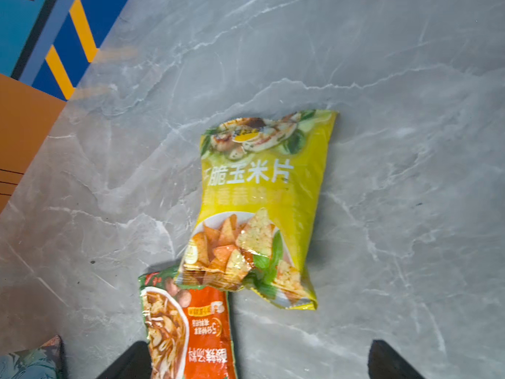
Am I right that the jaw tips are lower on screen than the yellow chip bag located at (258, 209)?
Yes.
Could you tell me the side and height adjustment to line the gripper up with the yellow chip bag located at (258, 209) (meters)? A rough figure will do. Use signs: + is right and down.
[0.00, -0.01]
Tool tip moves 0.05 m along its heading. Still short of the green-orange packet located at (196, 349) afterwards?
Yes.
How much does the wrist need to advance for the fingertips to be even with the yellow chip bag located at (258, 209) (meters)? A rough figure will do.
0.10
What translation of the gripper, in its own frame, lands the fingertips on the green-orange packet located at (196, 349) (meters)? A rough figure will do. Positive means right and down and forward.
[-0.05, 0.12, 0.09]
